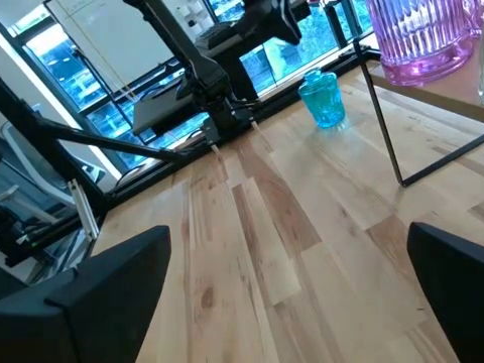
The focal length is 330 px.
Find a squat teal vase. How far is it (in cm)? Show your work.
Position in the image: (319, 91)
Opposite edges: (313, 68), (328, 127)
Apparent size = √((328 − 313)² + (127 − 68)²) = 61 px
True size ≈ 10.6 cm
Distance from the camera = focal length × true size / apparent size = 330 × 10.6 / 61 = 57.3 cm
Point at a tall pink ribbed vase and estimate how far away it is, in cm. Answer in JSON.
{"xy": [421, 30], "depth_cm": 23.0}
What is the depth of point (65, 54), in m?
3.22
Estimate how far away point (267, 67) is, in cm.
358.5
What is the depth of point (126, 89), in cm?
338.2
